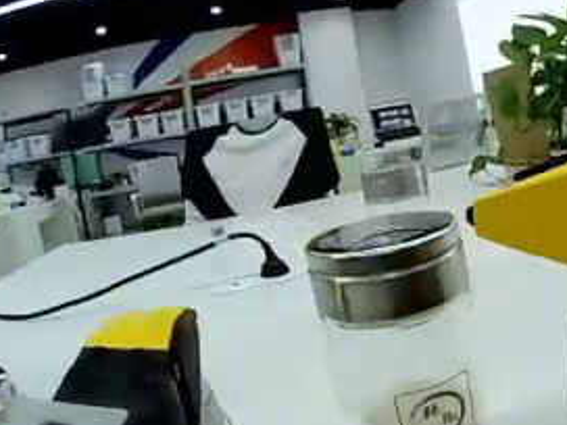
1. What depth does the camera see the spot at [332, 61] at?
16.9 ft
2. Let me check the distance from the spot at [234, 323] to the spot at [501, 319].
0.8 ft
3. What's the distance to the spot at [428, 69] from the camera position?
15.8 ft
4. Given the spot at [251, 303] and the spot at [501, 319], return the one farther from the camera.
the spot at [251, 303]
